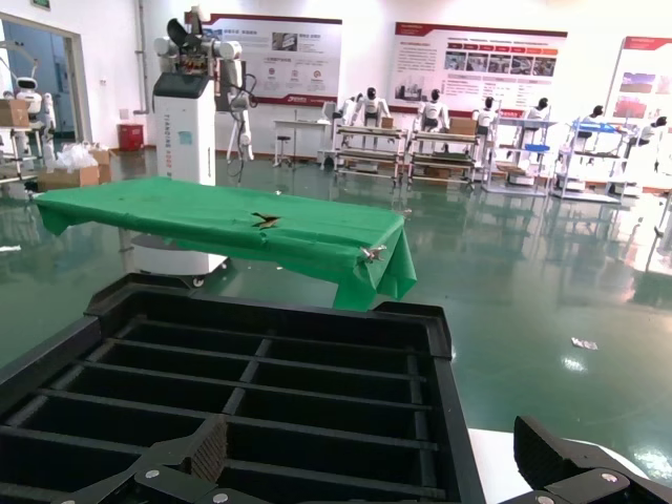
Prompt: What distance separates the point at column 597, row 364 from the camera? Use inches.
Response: 78.9

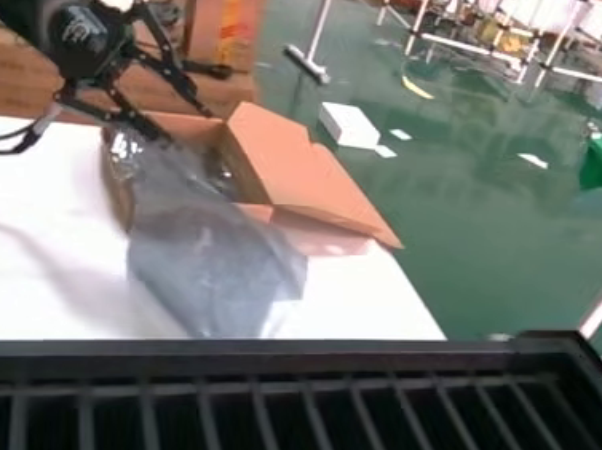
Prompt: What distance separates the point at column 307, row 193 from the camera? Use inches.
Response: 34.8

